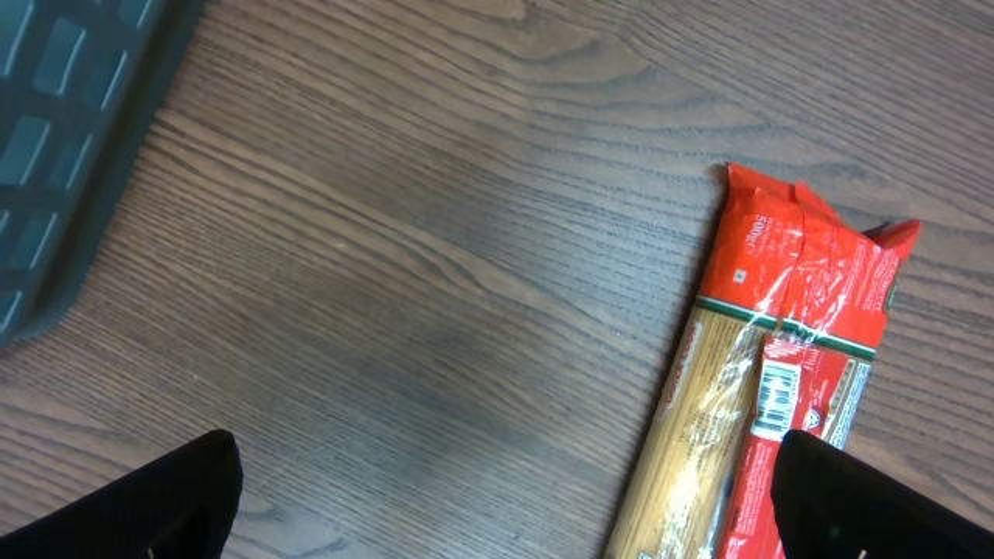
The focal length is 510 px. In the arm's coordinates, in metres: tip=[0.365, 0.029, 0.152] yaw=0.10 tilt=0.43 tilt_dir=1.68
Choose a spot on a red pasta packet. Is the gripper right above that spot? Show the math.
Red pasta packet: pixel (816, 269)
Where the gripper would land: (498, 341)
Error right in the picture: about 0.137 m
Error up in the picture: about 0.039 m
Picture right, in the arm's axes = (cos(yaw), sin(yaw)) = (cos(0.10), sin(0.10)) = (0.995, 0.100)
Picture up, in the arm's axes = (-sin(yaw), cos(yaw)) = (-0.100, 0.995)
Move = error right * picture right + error up * picture up = 0.137 * (0.995, 0.100) + 0.039 * (-0.100, 0.995) = (0.132, 0.053) m
Goal = tip + move = (0.365, 0.029) + (0.132, 0.053) = (0.497, 0.082) m
Distance to move = sqrt(0.132^2 + 0.053^2) = 0.142 m
Lined up (within 0.02 m)? 0.142 >= 0.02, so no
